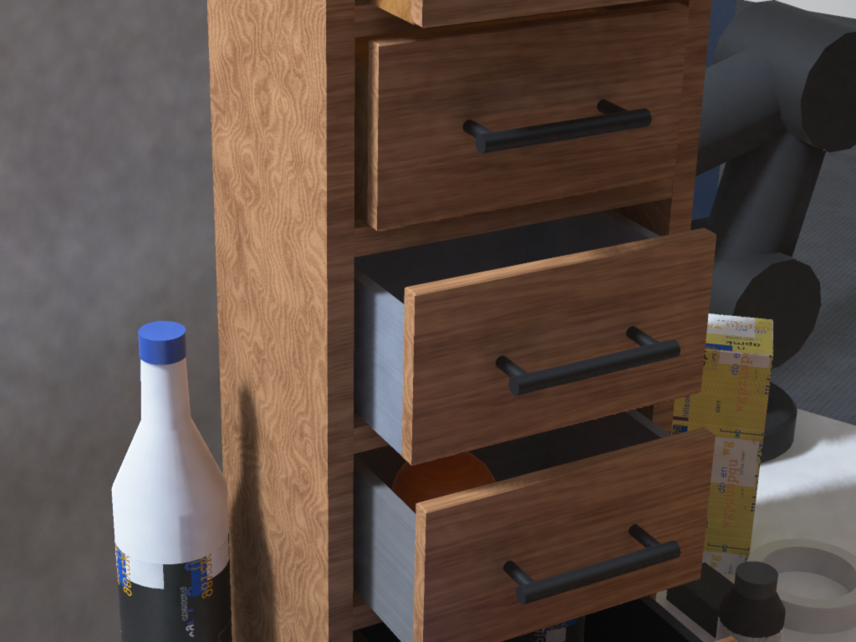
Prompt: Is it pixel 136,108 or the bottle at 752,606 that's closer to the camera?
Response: The bottle at 752,606.

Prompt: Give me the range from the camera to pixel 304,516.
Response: 3.5 feet.

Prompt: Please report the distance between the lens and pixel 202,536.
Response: 3.6 feet.

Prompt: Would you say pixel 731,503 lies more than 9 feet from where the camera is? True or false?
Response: False.

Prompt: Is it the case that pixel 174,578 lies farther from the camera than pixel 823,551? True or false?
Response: False.

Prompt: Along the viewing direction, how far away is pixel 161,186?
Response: 5.0 feet.

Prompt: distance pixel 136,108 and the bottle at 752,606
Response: 2.3 feet.

